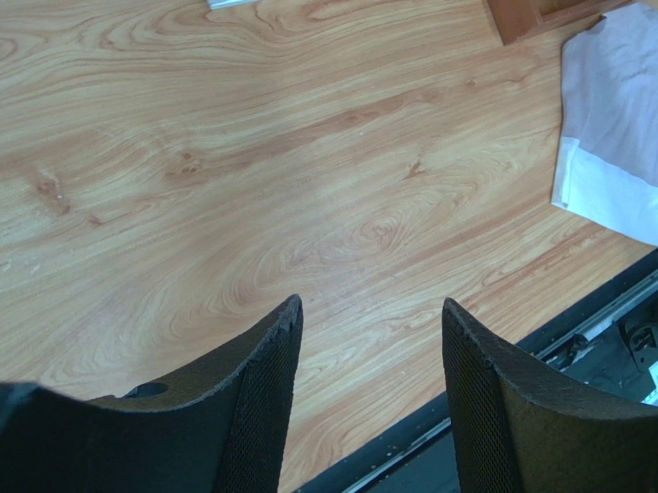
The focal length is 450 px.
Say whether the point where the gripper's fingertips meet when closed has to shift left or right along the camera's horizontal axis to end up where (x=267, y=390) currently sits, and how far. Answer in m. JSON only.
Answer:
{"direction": "left", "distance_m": 0.028}

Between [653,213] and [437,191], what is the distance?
0.998ft

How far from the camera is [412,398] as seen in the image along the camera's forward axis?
15.88 inches

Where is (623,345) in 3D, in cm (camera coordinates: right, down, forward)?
(34.3, 11.5, 48.3)

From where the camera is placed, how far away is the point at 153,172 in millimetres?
341

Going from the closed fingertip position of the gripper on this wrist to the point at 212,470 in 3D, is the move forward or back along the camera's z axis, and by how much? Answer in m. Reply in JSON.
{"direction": "back", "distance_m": 0.081}

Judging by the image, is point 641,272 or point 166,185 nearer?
point 166,185

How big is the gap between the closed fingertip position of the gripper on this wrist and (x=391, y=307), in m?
0.256

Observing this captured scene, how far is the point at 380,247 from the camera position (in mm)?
396

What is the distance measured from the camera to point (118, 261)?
33.3cm

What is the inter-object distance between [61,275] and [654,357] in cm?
61.1

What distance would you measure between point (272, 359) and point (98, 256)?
10.69 inches

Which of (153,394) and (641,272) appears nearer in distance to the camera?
(153,394)

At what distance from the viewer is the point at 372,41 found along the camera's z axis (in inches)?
15.64

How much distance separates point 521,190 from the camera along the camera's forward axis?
0.446 metres

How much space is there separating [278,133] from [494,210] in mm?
225

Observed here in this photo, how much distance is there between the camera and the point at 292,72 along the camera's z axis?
375 millimetres

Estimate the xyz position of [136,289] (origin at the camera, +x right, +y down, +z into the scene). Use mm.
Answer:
(-138, 32, 336)

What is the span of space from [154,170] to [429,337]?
0.272 metres

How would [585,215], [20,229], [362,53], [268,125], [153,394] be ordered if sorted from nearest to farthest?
[153,394] → [20,229] → [268,125] → [362,53] → [585,215]

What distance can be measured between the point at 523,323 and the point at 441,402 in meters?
0.121

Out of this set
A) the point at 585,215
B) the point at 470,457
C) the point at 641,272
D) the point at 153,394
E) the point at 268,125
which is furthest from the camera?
the point at 641,272

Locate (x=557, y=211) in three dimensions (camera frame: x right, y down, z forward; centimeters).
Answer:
(24.9, -3.9, 46.2)

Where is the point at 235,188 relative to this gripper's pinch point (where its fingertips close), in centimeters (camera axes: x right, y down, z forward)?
(-8.7, -6.6, 21.0)

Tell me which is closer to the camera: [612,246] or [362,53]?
[362,53]

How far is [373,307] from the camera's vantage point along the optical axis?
1.291 feet

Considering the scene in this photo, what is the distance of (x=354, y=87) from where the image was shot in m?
0.391
